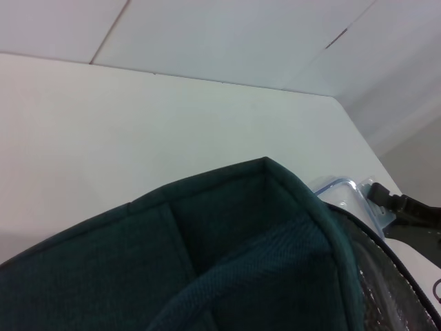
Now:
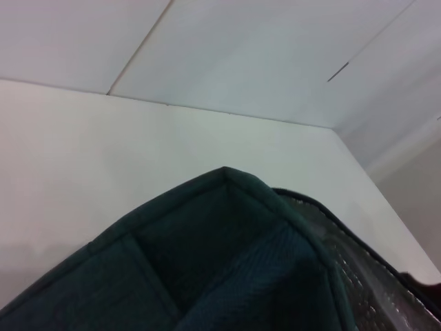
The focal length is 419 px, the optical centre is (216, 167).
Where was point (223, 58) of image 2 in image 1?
[210, 26]
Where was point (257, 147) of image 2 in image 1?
[249, 116]
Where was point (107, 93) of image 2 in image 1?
[90, 62]
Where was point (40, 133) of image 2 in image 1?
[18, 103]
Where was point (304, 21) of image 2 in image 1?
out of view
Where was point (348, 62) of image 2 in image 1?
[346, 29]
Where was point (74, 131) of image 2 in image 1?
[54, 101]
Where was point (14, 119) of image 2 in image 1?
out of view
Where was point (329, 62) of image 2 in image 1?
[325, 29]
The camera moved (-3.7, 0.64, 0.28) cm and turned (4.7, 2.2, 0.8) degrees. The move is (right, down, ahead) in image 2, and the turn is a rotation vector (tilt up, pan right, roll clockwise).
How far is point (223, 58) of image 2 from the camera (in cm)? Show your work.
Same point in image 1: (210, 26)
Lens distortion: small
Without the rotation = (210, 26) rotated by (-4.7, -2.2, -0.8) degrees = (193, 63)
Parallax in x = 193 − 223 = -30 px
Pixels from centre = 193 − 216 = -23 px
Depth = (focal length × move right − pixels from centre × move ahead) ÷ parallax = (419 × (-3.7) − (-23) × 0.28) ÷ (-30) = (-1550.3 − (-6.44)) ÷ (-30) = -1543.86 ÷ (-30) = 51.5 cm
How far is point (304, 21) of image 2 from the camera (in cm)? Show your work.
Same point in image 1: out of view, so can't triangulate
Depth ≈ 52.2 cm
